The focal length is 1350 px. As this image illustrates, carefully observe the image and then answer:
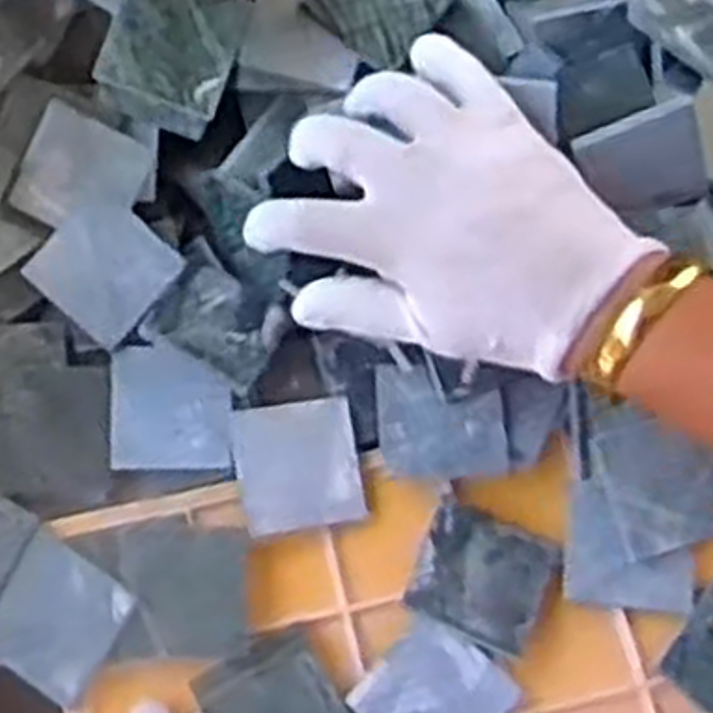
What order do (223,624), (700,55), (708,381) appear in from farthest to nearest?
(700,55)
(223,624)
(708,381)

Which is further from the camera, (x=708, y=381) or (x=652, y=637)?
(x=652, y=637)

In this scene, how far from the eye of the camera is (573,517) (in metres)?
0.547

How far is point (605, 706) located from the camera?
0.539m

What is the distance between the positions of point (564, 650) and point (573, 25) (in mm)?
256

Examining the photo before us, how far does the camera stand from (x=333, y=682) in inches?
20.72

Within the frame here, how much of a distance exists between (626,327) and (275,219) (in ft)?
0.458

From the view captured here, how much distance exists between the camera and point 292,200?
527 mm

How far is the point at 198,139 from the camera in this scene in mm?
578

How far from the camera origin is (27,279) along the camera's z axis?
0.538 meters

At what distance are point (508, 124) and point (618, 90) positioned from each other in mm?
66

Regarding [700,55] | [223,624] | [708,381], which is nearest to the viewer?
[708,381]

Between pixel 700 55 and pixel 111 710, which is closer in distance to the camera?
pixel 111 710

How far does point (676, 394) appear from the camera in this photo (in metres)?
0.475

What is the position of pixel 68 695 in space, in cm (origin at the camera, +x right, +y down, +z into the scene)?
(-11.0, 12.8, 51.8)

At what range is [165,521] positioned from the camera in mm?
539

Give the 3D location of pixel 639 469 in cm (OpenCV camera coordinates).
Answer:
(10.9, 4.3, 54.5)

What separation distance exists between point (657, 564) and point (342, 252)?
0.171 metres

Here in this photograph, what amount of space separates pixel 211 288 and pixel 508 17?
0.568 ft

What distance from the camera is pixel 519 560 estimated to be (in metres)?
0.543

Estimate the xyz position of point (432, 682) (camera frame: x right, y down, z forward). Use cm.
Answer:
(2.7, 12.2, 52.6)

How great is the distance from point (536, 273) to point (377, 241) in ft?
0.196
